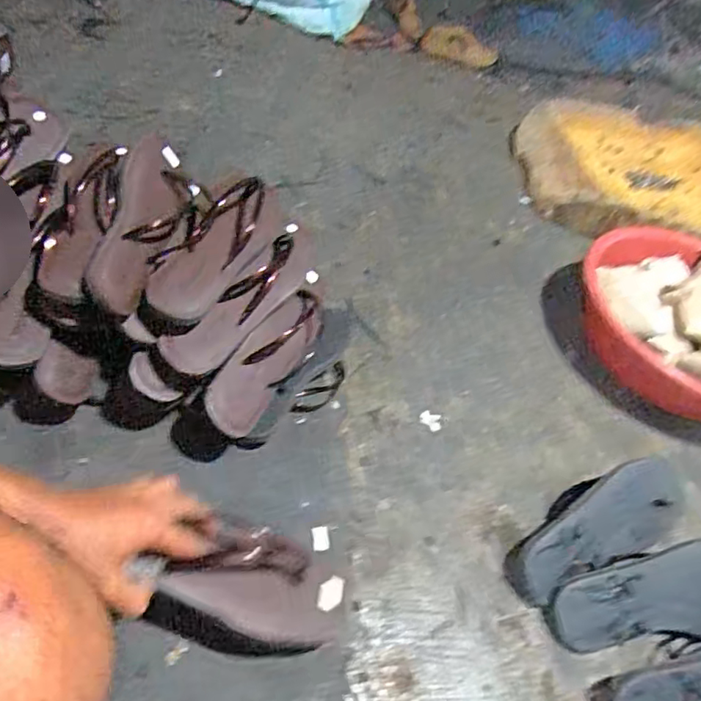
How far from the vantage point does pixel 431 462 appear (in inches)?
29.25

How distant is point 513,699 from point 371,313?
1.596 ft

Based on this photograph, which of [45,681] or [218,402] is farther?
[218,402]

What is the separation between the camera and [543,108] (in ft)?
4.253

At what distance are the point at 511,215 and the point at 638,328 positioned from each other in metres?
0.358

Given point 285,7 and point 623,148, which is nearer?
point 623,148

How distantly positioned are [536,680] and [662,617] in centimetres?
15.4

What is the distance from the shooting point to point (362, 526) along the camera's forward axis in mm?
662

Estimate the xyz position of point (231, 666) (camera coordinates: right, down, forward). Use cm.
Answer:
(-11.2, 29.0, 54.0)

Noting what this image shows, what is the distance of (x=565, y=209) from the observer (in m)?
1.108

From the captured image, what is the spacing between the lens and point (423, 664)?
595 mm

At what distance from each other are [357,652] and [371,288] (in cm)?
49.5

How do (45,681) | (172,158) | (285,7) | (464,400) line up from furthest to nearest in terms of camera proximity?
(285,7)
(464,400)
(172,158)
(45,681)

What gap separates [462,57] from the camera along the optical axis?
60.78 inches

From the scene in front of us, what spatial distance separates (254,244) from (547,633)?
0.513m

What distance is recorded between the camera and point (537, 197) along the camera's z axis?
1128 mm

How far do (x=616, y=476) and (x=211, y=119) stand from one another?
1033mm

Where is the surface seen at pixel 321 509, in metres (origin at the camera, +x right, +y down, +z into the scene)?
(-0.036, 0.178, 0.654)

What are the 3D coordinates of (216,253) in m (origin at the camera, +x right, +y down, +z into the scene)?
(-0.145, -0.105, 0.592)

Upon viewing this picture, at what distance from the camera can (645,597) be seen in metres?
0.649

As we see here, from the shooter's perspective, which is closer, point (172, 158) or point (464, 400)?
point (172, 158)

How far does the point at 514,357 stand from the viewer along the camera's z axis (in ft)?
2.913

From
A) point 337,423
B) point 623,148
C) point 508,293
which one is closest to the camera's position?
point 337,423
